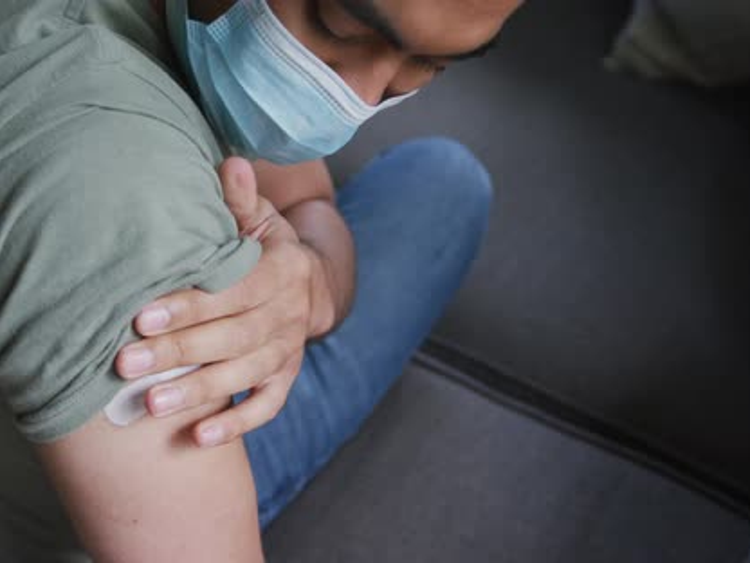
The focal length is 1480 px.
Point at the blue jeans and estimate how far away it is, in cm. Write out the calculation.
Position in the image: (386, 309)
Edge pixels: (260, 526), (458, 147)
Size in the image = √((458 − 260)² + (526 − 147)²) = 428 px
Actual size ≈ 33.0 cm
Depth = focal length × actual size ÷ size in the image = 1480 × 33.0 ÷ 428 = 114.1 cm
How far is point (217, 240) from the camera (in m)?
0.784
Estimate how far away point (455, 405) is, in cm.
115.1
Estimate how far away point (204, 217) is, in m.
0.772
